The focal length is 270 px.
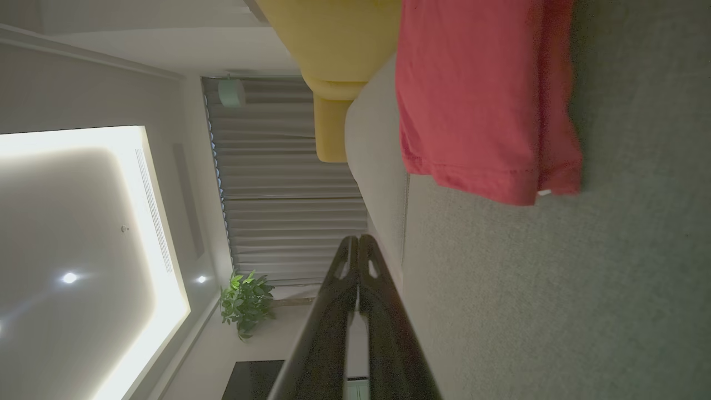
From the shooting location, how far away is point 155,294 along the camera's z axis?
10.009 feet

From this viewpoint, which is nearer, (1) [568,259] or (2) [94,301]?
(1) [568,259]

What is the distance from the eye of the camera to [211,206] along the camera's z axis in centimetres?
374.9

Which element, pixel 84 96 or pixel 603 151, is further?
pixel 84 96

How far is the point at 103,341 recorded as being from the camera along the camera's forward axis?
2.321m

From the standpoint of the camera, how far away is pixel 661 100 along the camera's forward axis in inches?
3.59

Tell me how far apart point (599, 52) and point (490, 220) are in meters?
0.107

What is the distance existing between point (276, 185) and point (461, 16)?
3815 mm

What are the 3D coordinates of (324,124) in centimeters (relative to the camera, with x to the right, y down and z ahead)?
(-31.2, -95.9, 268.5)

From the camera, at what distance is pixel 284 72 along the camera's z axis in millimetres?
3043

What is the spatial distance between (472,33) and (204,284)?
447.6cm

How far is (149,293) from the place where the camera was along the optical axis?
9.729ft

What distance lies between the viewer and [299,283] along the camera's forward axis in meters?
4.352

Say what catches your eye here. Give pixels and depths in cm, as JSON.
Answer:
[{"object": "garment", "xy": [477, 94], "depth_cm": 13.8}]

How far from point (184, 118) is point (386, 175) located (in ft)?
11.753

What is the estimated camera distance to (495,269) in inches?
7.33

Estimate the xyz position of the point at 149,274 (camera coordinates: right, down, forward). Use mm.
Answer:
(-2277, 577, 2964)

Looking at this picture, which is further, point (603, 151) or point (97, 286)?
point (97, 286)
